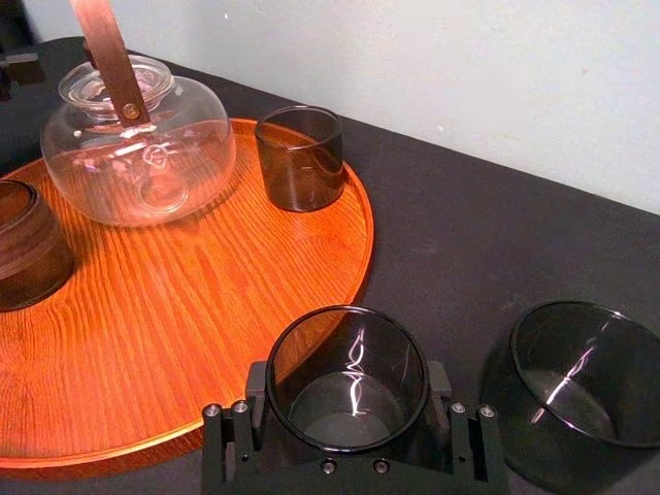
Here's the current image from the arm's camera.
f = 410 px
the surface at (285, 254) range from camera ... 29.1 centimeters
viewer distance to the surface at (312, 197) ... 31.5 centimeters
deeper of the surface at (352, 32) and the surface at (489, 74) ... The surface at (352, 32)
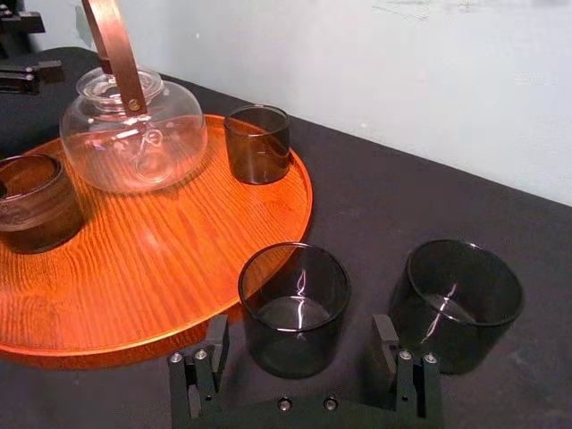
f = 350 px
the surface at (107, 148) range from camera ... 31.8 centimeters
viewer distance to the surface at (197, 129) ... 36.4 centimeters
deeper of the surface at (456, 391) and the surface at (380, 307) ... The surface at (380, 307)
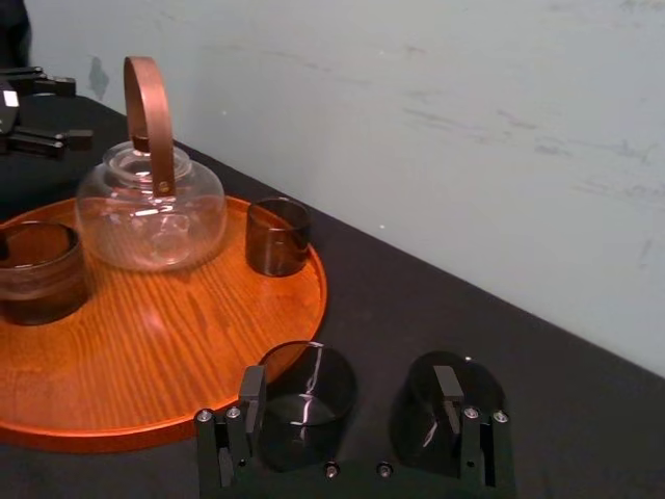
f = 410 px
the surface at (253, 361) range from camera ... 32.8 centimeters
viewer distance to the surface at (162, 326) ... 34.5 centimeters
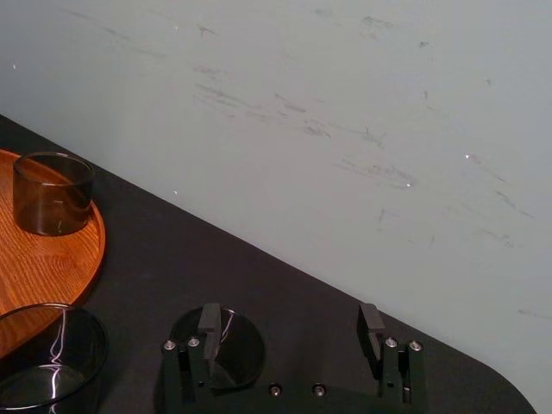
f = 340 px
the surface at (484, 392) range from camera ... 35.9 centimeters
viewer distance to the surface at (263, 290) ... 37.5 centimeters
